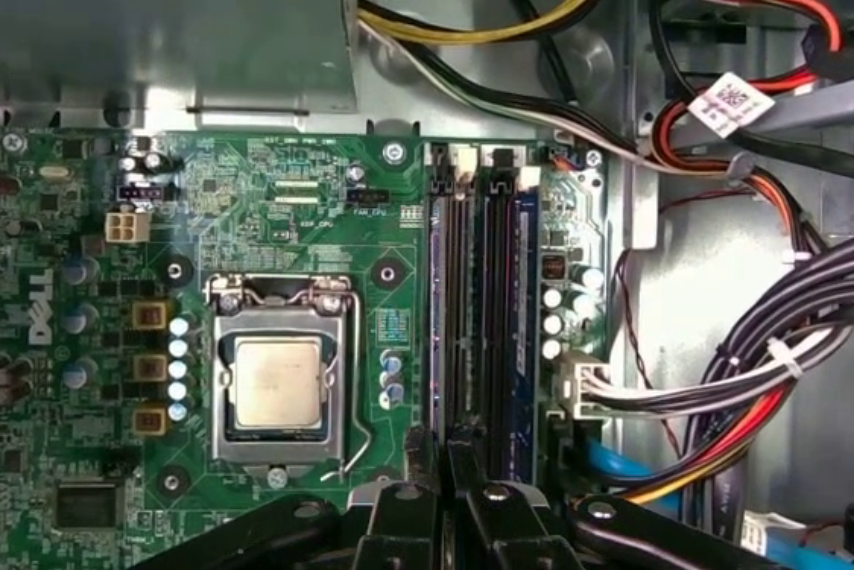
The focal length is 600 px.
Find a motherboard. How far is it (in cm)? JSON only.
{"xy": [208, 324], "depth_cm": 21.1}
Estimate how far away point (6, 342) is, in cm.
20.9
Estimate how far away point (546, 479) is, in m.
0.201
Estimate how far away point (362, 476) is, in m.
0.216
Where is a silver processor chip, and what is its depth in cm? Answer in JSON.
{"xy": [275, 389], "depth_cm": 20.9}
